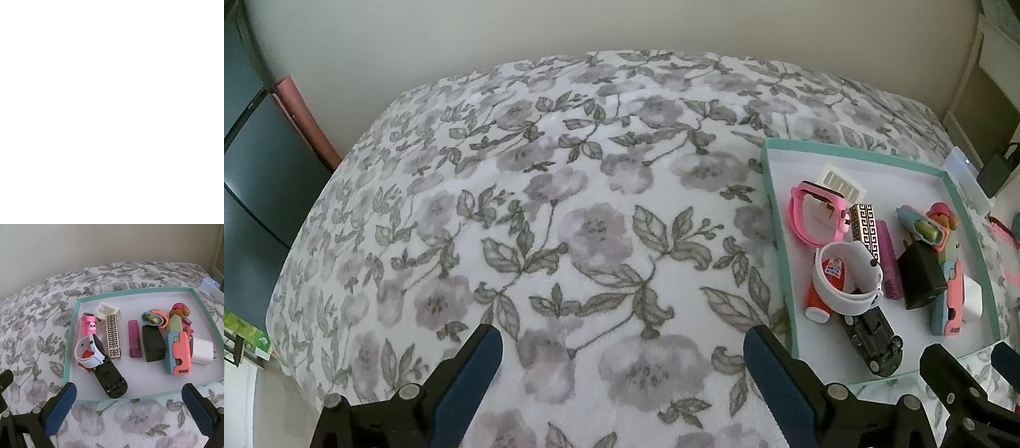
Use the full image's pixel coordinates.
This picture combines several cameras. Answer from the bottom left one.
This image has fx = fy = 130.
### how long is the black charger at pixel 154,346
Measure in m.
Around 0.058 m

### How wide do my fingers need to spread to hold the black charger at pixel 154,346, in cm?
Around 3.2 cm

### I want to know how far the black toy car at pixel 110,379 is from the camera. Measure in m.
Around 0.182 m

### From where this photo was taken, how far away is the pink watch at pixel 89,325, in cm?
Around 20.9 cm

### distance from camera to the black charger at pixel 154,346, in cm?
Around 18.5 cm

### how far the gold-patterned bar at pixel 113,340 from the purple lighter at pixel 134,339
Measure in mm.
Around 40 mm

